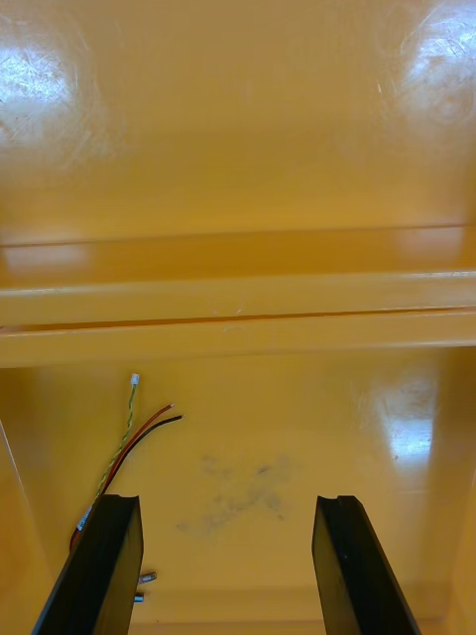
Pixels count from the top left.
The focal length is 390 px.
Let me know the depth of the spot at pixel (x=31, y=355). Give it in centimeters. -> 15.0 centimeters
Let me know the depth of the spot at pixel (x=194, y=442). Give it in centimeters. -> 24.3 centimeters
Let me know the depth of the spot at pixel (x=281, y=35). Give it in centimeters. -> 16.5 centimeters
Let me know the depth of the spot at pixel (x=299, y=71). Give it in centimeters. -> 17.0 centimeters
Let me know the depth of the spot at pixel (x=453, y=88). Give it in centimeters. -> 17.2 centimeters
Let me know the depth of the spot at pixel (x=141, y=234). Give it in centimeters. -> 19.6 centimeters
